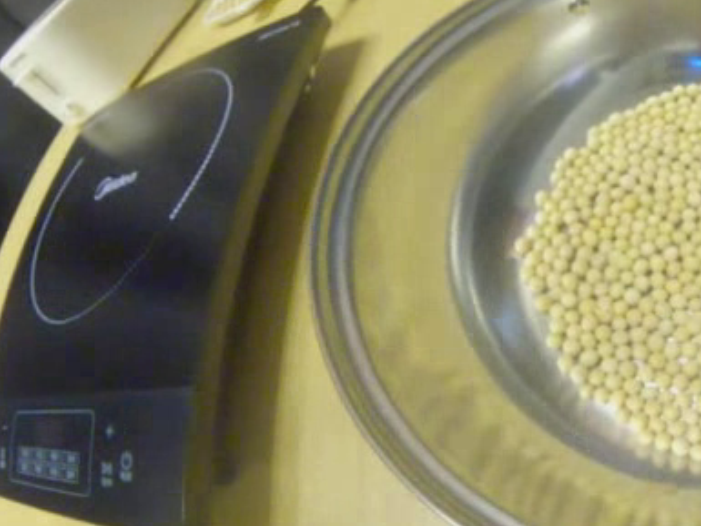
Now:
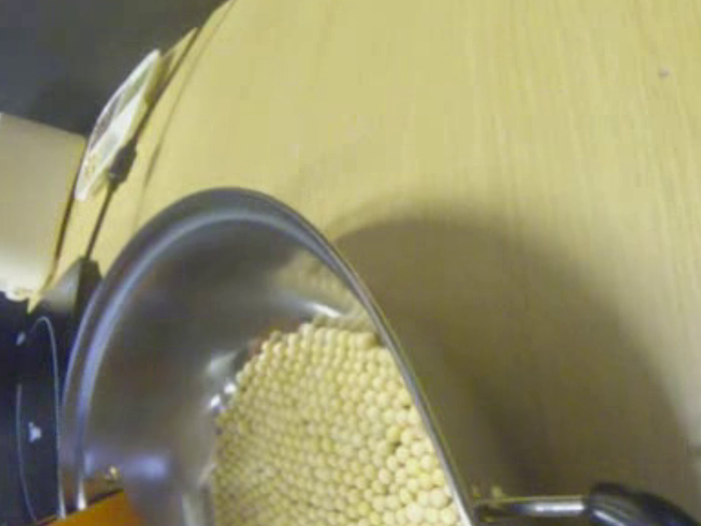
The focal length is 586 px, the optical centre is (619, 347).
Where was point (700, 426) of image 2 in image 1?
out of view
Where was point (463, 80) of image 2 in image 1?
out of view
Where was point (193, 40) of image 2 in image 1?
out of view
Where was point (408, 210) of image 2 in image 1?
out of view
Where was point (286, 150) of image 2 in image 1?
out of view
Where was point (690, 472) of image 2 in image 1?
out of view
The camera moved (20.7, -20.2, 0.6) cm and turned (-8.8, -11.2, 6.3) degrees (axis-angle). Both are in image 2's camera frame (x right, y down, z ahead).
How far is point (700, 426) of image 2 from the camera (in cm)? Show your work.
Same point in image 1: out of view, so can't triangulate
Depth ~ 16.6 cm
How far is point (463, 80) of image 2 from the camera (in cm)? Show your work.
Same point in image 1: out of view, so can't triangulate
Depth ~ 22.4 cm
